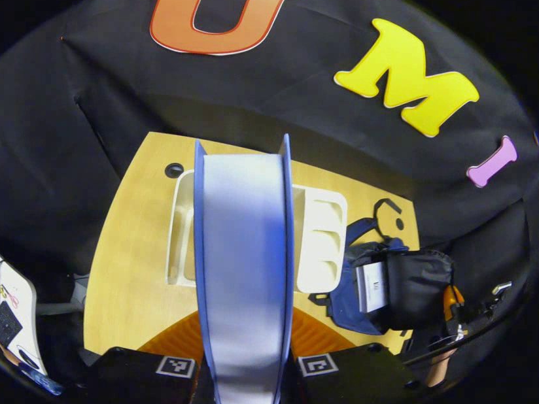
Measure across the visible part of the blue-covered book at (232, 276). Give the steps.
Actual span ≈ 4.6 cm
Endpoints: (195, 277), (293, 275)
Span in pixels = sqrt((293 - 195)^2 + (277 - 275)^2) = 98 px
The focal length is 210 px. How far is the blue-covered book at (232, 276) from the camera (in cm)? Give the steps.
Distance from the camera = focal length * actual span / span in pixels = 210 * 4.6 / 98 = 9.9 cm
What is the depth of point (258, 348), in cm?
8.9
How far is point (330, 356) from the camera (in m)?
0.07
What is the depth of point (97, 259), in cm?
40.2
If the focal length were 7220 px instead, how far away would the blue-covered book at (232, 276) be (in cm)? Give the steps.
Distance from the camera = focal length * actual span / span in pixels = 7220 * 4.6 / 98 = 338.9 cm
